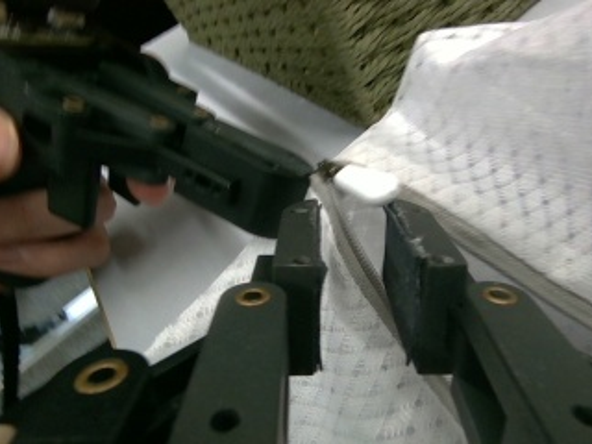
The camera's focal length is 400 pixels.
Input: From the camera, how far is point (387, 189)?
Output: ~102mm
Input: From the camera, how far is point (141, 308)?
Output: ~191mm
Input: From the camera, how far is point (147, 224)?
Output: ~231mm
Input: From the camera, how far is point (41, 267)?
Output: ~170mm
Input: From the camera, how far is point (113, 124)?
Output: ~120mm
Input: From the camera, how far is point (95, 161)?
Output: ~124mm
